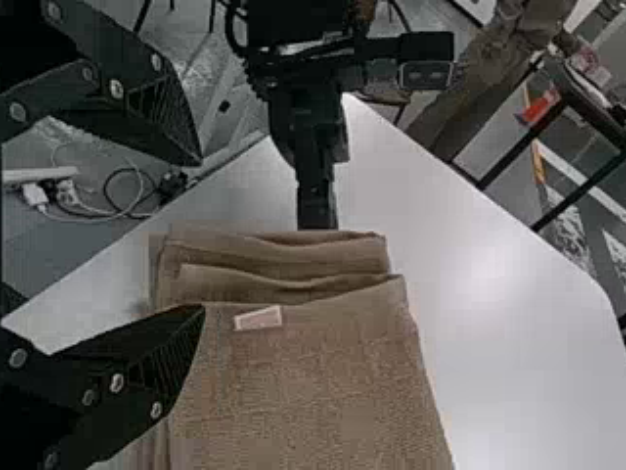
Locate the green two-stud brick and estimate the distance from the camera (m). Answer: green two-stud brick not visible
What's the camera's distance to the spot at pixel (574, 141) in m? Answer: about 5.40 m
